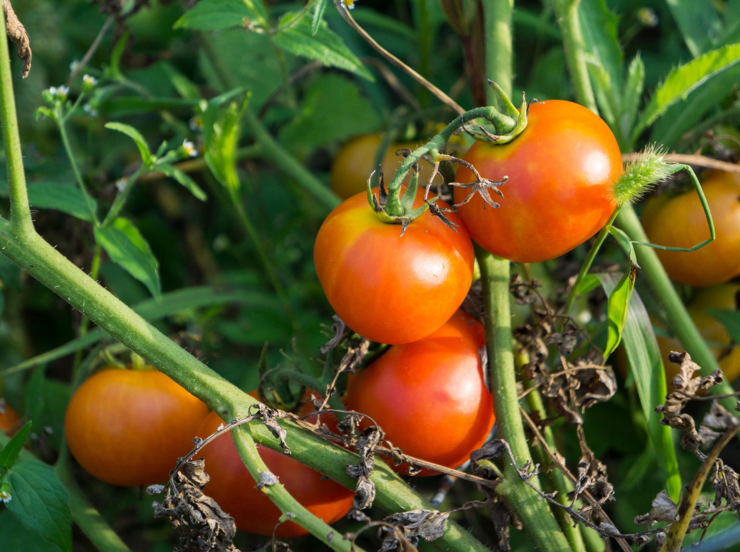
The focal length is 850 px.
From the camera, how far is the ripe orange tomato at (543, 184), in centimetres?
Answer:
Somewhere near 32.3 cm.
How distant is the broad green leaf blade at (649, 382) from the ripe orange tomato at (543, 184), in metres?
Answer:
I'd say 0.107 m.
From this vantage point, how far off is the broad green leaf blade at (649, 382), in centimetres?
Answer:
It's about 36.8 cm away.
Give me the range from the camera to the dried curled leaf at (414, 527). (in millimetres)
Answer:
It's about 337 mm away.
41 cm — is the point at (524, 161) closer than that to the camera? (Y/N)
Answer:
Y
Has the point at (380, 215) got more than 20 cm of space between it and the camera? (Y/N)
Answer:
Y
